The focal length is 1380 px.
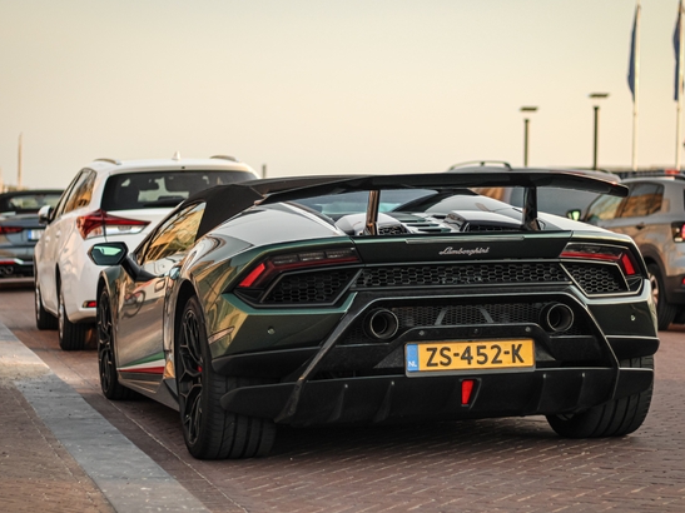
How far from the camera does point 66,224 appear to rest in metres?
12.8

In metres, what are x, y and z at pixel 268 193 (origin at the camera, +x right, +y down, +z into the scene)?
(-0.33, -0.28, 6.18)

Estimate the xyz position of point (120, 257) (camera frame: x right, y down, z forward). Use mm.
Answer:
(-1350, 4, 8390)

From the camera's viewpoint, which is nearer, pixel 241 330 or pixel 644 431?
pixel 241 330

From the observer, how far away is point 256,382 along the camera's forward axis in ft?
19.8

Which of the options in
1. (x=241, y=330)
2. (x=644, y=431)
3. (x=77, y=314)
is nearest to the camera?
(x=241, y=330)

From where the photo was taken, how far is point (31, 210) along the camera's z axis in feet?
74.9

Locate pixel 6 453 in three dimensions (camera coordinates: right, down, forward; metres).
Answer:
(-1.59, 0.94, 6.54)

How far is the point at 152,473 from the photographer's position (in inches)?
236

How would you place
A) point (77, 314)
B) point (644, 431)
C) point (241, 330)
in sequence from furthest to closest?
point (77, 314), point (644, 431), point (241, 330)

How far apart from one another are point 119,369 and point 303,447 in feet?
6.34

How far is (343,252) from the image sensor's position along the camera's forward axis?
19.4 ft

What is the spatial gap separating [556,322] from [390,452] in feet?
3.50

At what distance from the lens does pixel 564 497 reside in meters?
5.51

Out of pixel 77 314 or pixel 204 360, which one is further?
pixel 77 314

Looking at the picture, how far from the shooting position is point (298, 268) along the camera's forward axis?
5944 millimetres

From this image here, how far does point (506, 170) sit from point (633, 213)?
10635 millimetres

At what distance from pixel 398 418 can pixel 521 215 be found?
134 cm

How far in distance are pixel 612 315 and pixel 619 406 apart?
709 mm

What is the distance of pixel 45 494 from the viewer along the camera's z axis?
5.56m

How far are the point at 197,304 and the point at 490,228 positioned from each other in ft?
4.61

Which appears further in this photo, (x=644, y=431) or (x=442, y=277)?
(x=644, y=431)

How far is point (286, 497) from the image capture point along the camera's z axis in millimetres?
5563
